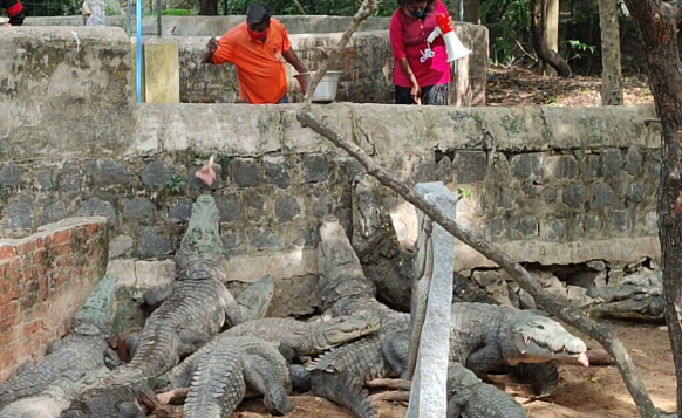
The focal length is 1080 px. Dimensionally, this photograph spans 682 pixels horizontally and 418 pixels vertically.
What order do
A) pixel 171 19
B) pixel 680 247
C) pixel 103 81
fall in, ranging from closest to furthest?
pixel 680 247
pixel 103 81
pixel 171 19

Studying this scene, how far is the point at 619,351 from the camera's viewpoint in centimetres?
402

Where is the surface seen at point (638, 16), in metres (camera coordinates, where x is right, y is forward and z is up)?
(1.09, 3.93, 0.70)

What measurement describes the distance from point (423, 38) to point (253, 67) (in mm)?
1409

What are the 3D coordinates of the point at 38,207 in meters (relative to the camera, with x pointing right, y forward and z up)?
(-1.98, 7.08, 0.01)

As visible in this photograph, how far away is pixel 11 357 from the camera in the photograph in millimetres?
6408

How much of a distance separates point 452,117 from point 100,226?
2.63 m

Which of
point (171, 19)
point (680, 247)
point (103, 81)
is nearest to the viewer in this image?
point (680, 247)

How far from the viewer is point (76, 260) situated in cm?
695

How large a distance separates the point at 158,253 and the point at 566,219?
3.08 meters

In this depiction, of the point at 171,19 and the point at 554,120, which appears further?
the point at 171,19

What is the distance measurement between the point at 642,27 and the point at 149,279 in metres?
4.40

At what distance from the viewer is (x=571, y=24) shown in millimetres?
15514

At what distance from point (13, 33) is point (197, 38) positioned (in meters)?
3.63

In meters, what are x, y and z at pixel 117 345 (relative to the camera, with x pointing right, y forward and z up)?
(-1.48, 7.17, -0.91)

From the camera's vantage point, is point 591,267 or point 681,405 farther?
point 591,267

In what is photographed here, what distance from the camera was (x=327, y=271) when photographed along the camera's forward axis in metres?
7.48

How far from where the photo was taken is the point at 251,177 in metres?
7.47

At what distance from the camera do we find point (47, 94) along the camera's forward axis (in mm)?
6999

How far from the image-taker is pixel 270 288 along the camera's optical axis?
7.35 metres

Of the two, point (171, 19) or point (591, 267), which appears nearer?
point (591, 267)

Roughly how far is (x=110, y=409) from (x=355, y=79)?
18.7 ft

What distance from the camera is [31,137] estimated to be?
7001 millimetres
